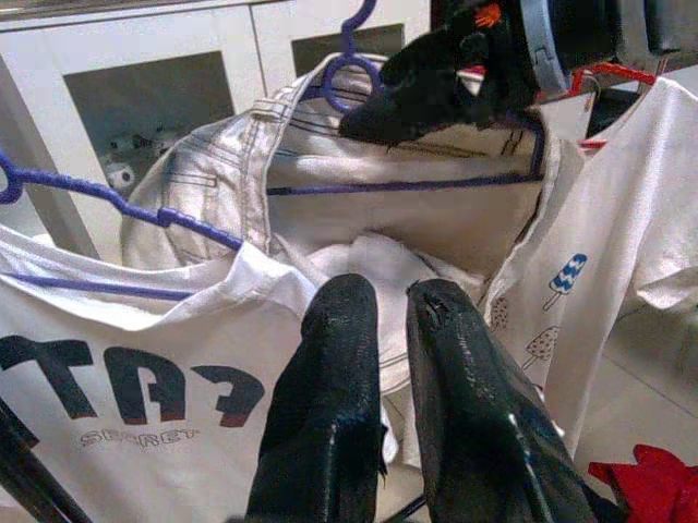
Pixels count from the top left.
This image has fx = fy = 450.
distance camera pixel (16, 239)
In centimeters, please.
It's 25.3 centimeters away.
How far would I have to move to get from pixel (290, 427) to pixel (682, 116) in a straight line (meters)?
Estimated: 0.527 meters.
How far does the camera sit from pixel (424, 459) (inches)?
It's about 3.1 inches away.
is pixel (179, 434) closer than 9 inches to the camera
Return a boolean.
False
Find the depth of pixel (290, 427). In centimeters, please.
About 6.1 centimeters.
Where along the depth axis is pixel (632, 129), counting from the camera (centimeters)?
Approximately 44.4 centimeters.
